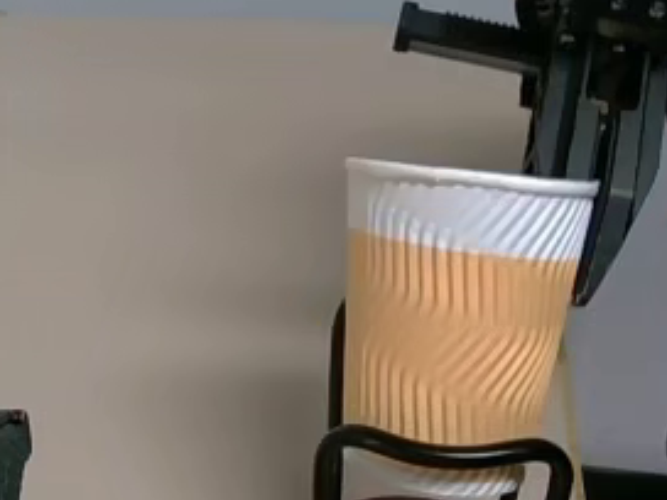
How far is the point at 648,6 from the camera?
264 millimetres

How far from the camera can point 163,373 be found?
0.436 meters

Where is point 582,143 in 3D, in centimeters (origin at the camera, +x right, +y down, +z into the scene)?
(7.0, -3.0, 28.9)

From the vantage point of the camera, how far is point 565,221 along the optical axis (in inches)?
9.86

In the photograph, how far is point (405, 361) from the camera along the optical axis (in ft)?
0.882

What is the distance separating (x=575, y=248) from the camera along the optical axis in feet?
0.846

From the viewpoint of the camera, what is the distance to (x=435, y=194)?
0.247m

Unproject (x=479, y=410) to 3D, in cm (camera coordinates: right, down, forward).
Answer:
(4.0, 4.5, 26.9)

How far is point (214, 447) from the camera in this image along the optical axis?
0.400 metres

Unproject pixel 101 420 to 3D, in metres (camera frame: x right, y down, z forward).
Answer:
(-0.101, 0.074, 0.411)

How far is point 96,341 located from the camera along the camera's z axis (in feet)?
1.488

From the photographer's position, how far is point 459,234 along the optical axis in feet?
0.819
